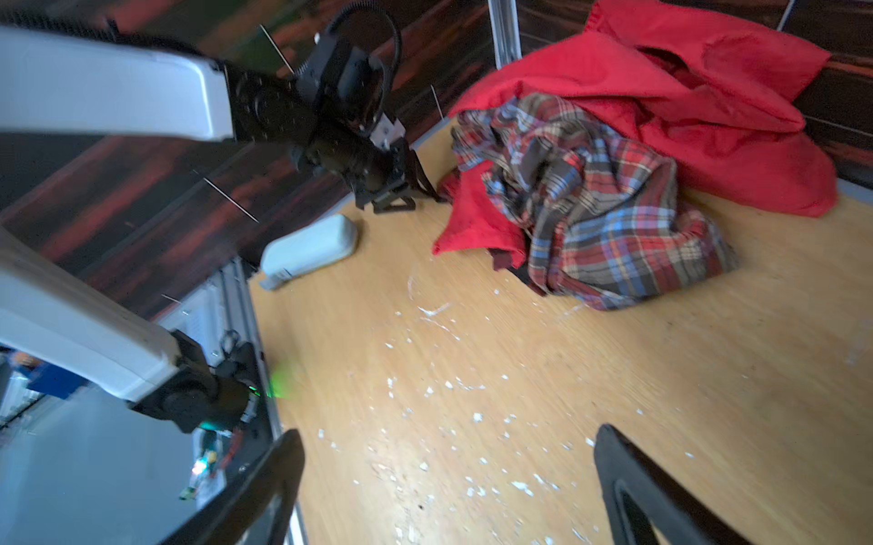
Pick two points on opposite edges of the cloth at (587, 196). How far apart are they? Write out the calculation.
True size ~ 25.1 cm
Endpoints: (523, 98), (652, 296)
Apparent size = sqrt((652 - 523)**2 + (296 - 98)**2) = 236 px
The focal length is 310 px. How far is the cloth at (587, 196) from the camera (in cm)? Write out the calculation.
Depth = focal length * true size / apparent size = 310 * 25.1 / 236 = 33.0 cm
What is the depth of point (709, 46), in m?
0.299
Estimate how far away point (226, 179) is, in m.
0.542
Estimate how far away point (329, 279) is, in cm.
52.3
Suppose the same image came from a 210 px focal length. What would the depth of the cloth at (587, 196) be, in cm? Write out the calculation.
Depth = focal length * true size / apparent size = 210 * 25.1 / 236 = 22.3 cm
